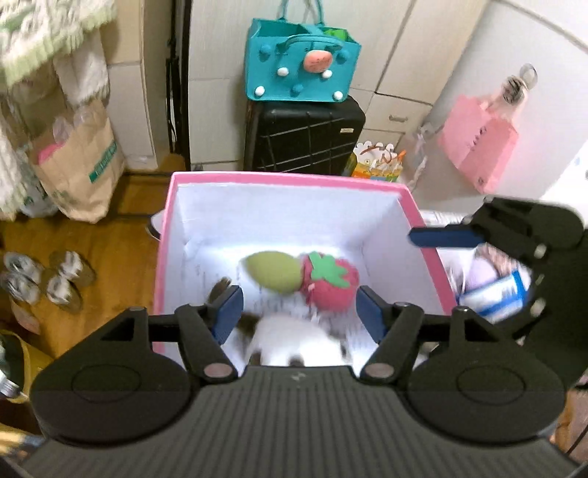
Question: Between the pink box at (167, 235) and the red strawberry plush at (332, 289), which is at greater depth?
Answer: The red strawberry plush

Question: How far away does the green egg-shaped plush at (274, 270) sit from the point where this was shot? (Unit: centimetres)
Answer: 25 centimetres

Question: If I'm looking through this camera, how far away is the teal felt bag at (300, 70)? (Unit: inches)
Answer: 25 inches

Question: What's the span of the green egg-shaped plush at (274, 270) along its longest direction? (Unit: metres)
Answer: 0.06 metres

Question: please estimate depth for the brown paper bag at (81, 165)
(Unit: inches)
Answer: 24 inches

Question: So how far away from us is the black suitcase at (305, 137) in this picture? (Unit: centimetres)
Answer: 78 centimetres

